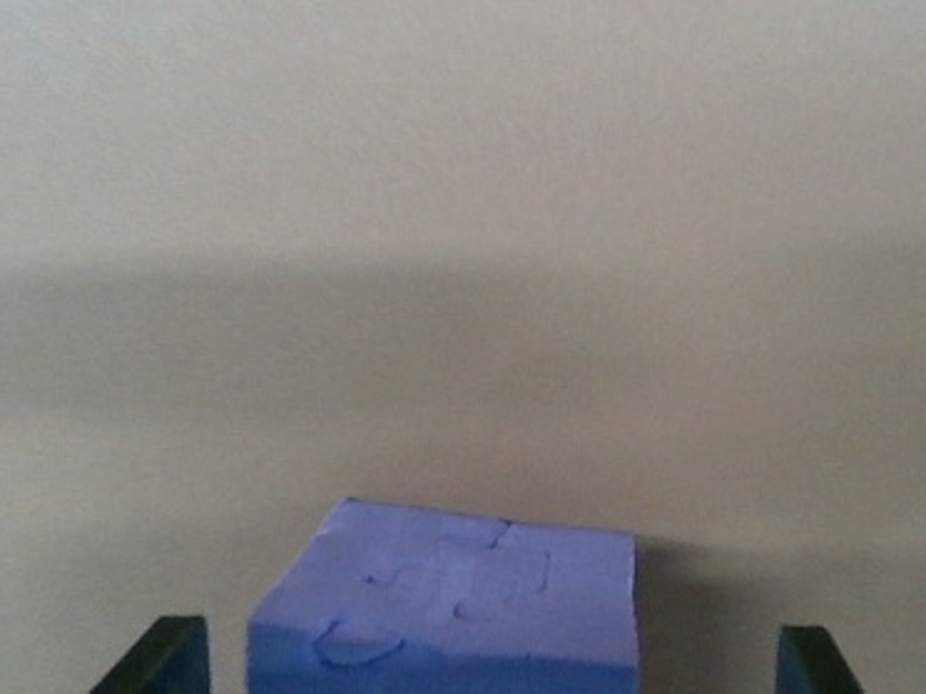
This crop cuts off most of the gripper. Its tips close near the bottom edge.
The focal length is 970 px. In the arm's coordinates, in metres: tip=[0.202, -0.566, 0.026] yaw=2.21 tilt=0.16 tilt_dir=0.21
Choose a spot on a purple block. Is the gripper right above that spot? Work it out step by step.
Purple block: pixel (444, 657)
Going straight down, the gripper lands at: (494, 673)
Error right in the image: about -0.003 m
Error up in the image: about 0.017 m
Image right, in the arm's axes = (cos(yaw), sin(yaw)) = (cos(2.21), sin(2.21)) = (-0.597, 0.803)
Image up, in the arm's axes = (-sin(yaw), cos(yaw)) = (-0.803, -0.597)
Move = error right * image right + error up * image up = -0.003 * (-0.597, 0.803) + 0.017 * (-0.803, -0.597) = (-0.012, -0.013) m
New position = tip + move = (0.202, -0.566) + (-0.012, -0.013) = (0.190, -0.579) m
Distance to move = sqrt((-0.012)^2 + (-0.013)^2) = 0.018 m
Lined up (within 0.02 m)? 0.018 < 0.02, so yes
